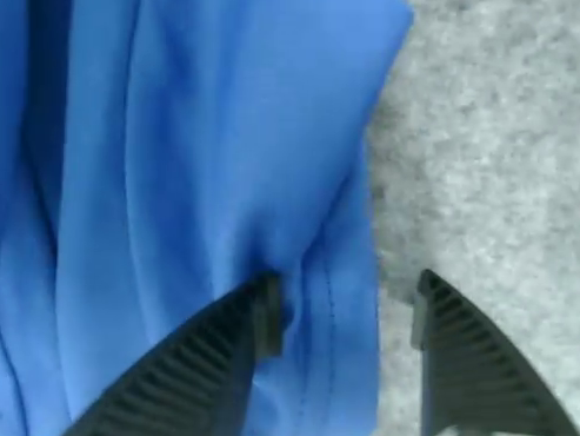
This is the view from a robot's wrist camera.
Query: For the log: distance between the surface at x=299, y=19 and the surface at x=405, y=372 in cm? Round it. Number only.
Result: 9
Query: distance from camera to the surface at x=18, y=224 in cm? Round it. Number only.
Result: 12
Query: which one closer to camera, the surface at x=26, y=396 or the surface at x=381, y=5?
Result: surface at x=381, y=5
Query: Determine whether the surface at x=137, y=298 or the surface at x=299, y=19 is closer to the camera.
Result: surface at x=299, y=19
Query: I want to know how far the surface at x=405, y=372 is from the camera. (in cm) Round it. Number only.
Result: 13
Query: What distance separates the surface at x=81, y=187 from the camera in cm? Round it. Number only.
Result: 11
